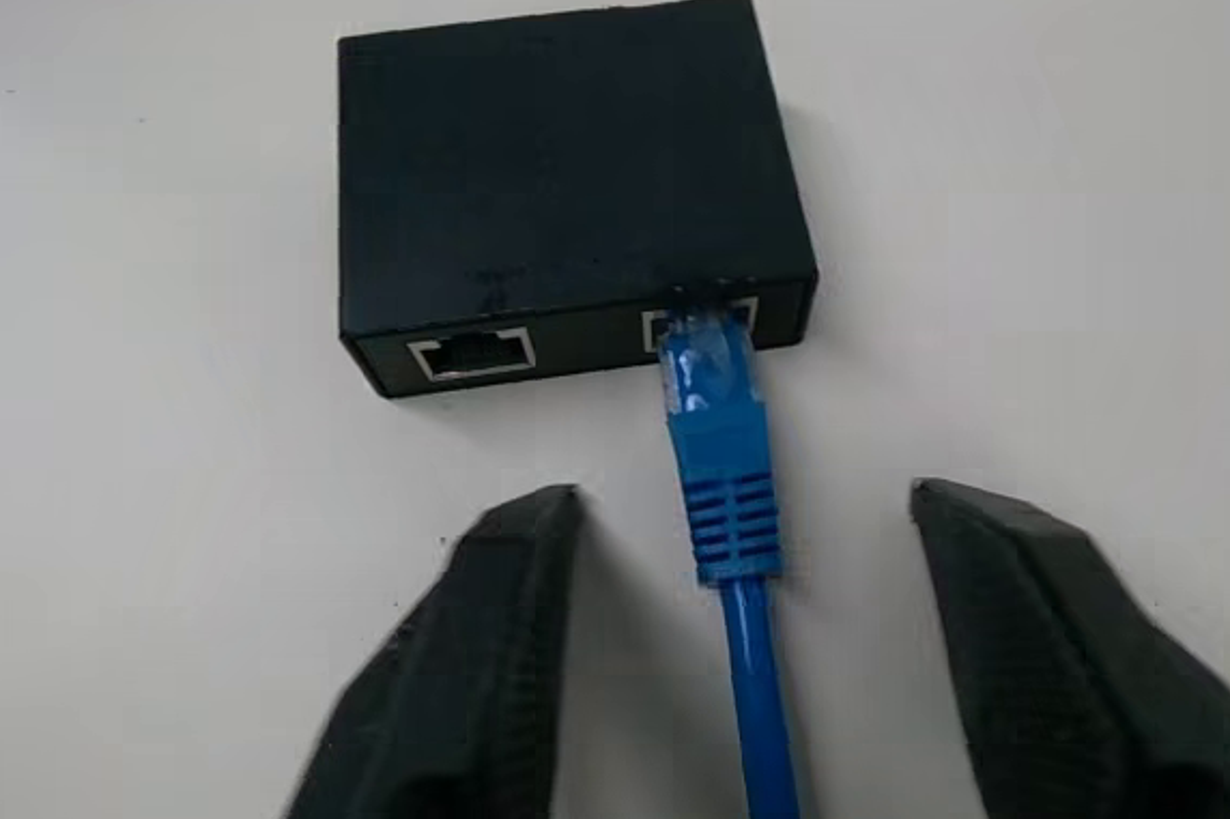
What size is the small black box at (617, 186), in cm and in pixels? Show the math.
Real size: about 5.4 cm
Edge pixels: (341, 221), (789, 165)
Apparent size = sqrt((789 - 341)^2 + (221 - 165)^2) = 451 px
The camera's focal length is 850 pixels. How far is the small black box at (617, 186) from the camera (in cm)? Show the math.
Distance from the camera = focal length * real size / apparent size = 850 * 5.4 / 451 = 10.2 cm
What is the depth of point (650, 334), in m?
0.105
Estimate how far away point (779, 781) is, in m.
0.090
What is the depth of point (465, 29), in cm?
10.9
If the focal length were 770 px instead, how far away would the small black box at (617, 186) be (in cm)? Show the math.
Distance from the camera = focal length * real size / apparent size = 770 * 5.4 / 451 = 9.2 cm
